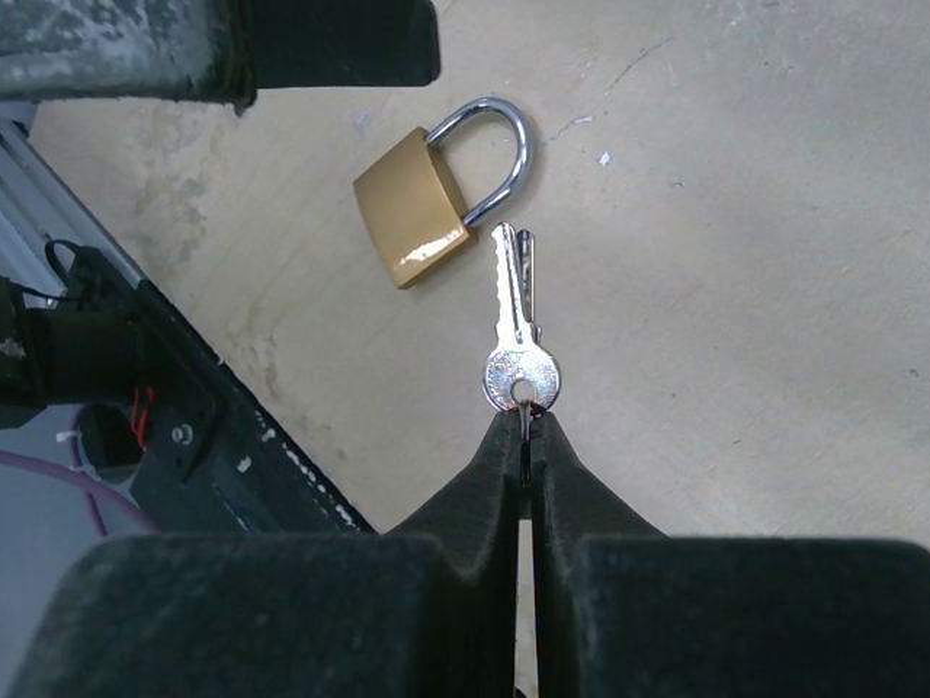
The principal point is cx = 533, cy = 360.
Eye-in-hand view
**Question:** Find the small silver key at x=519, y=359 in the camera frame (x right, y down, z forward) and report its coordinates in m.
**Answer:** (-0.003, 0.000, 0.146)

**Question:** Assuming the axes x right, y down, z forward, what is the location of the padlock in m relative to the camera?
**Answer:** (-0.056, -0.069, 0.312)

